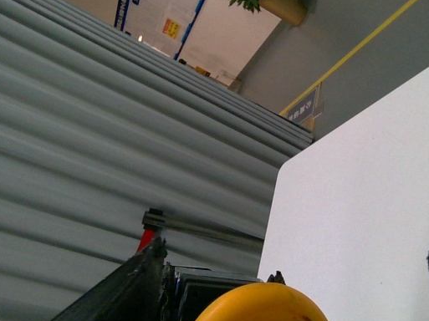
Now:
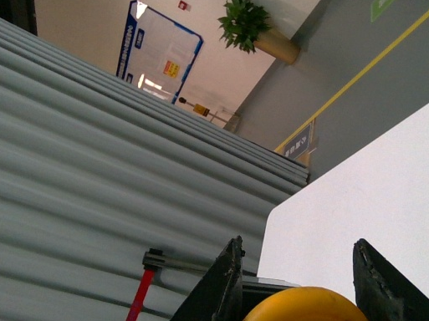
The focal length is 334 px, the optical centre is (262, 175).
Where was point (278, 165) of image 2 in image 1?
[283, 128]
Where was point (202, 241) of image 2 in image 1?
[203, 202]
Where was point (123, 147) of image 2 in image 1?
[122, 103]
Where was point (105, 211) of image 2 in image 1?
[104, 168]
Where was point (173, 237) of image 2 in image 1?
[174, 198]
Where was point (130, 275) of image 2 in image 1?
[129, 234]
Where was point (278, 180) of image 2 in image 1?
[281, 143]
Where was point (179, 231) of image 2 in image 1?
[180, 192]
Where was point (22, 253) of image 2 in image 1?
[18, 208]
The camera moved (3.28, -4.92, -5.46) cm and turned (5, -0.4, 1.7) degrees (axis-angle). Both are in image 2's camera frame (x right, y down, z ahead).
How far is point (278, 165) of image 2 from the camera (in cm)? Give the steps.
Same point in image 1: (283, 128)
Lens distortion: small
With the camera's turn undone = (283, 128) rotated by (-5, 0.4, -1.7) degrees = (284, 157)
Parallax in y = 157 − 165 = -8 px, too small to triangulate
Estimated depth ≈ 226.5 cm
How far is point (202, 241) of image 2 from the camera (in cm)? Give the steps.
Same point in image 1: (203, 202)
Lens distortion: small
With the camera's turn undone = (203, 202) rotated by (-5, 0.4, -1.7) degrees = (206, 233)
Parallax in y = 233 − 241 = -8 px, too small to triangulate
Estimated depth ≈ 183.2 cm
